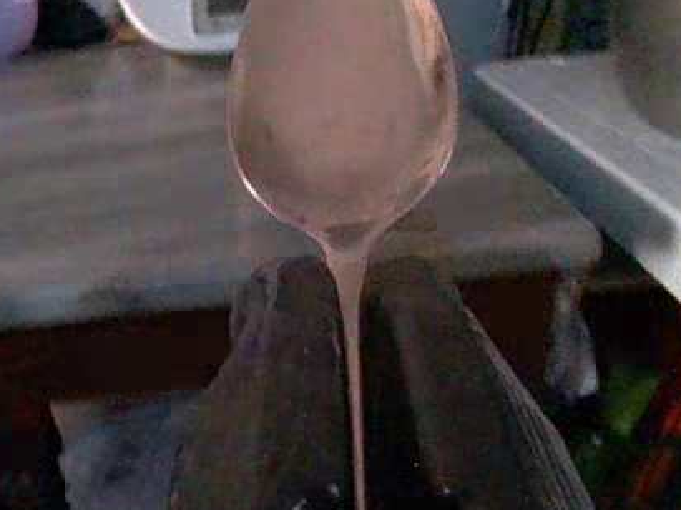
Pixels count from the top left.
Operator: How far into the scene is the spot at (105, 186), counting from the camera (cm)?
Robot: 40.0 cm
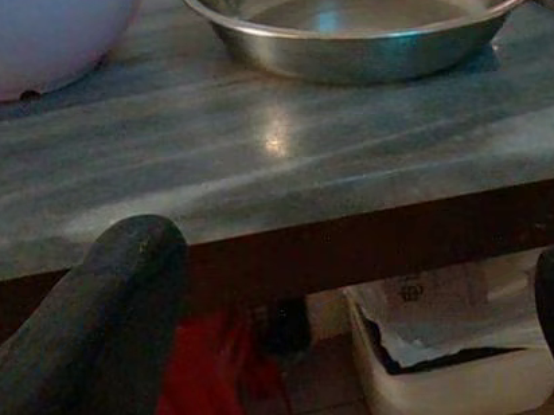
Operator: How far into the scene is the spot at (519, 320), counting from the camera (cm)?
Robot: 67.5 cm
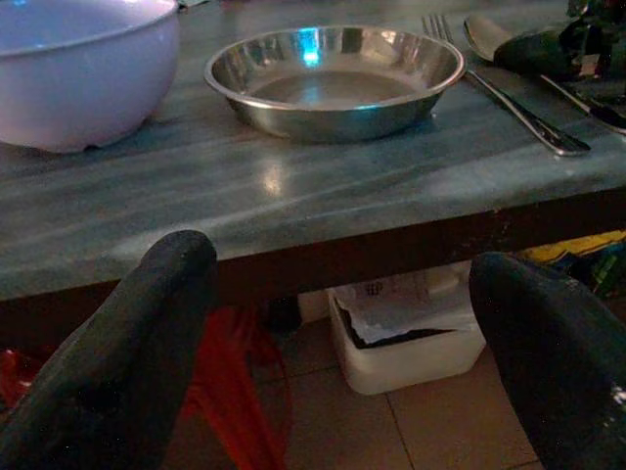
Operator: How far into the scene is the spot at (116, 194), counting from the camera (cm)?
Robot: 20.6 cm
